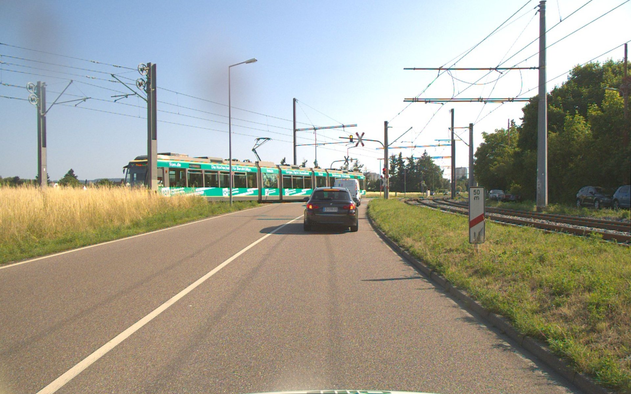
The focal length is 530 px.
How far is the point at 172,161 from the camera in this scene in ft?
118

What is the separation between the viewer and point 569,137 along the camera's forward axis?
43.3m

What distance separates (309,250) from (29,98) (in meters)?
25.8

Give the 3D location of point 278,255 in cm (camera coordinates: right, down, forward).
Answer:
(-91, 129, 1155)

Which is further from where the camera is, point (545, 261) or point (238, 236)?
point (238, 236)

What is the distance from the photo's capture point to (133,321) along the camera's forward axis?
5946 millimetres

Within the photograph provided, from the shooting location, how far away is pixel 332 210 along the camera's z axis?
17.4 metres

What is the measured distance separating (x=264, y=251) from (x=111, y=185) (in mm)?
15570

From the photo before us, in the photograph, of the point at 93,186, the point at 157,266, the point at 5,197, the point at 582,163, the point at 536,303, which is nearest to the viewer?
the point at 536,303

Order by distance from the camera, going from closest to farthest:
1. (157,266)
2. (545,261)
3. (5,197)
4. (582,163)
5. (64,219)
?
(545,261) < (157,266) < (64,219) < (5,197) < (582,163)

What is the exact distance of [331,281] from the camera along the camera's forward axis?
8532 mm

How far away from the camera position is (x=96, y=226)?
17341 mm

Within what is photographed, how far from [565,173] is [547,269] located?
3971 cm

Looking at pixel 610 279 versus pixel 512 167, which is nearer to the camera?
pixel 610 279

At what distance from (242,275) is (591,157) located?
37535 mm

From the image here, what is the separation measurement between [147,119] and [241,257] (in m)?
18.4

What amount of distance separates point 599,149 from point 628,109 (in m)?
5.96

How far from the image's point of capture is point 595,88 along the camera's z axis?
52.1m

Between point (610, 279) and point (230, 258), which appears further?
point (230, 258)

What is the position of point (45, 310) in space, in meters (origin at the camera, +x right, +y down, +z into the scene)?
(-3.27, 1.32, 6.32)

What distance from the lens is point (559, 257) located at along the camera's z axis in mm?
7523

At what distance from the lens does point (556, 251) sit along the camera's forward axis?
25.5ft

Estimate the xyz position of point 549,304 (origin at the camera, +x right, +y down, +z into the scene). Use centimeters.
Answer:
(254, 118, 590)
